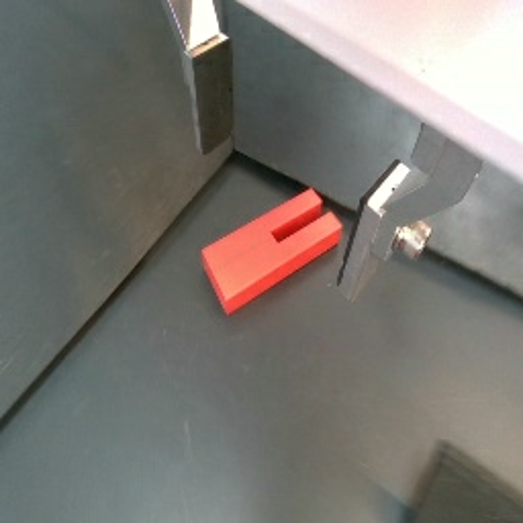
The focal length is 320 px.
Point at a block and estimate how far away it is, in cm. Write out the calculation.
Location: (258, 254)
Edges: (212, 284), (320, 213)
Apparent span = √((320 − 212)² + (284 − 213)²) = 129 px
True span ≈ 10.1 cm
Distance = focal length × true span ÷ apparent span = 320 × 10.1 ÷ 129 = 25.1 cm
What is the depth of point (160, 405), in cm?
19.2
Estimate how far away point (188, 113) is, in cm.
27.2
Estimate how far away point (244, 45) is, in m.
0.296
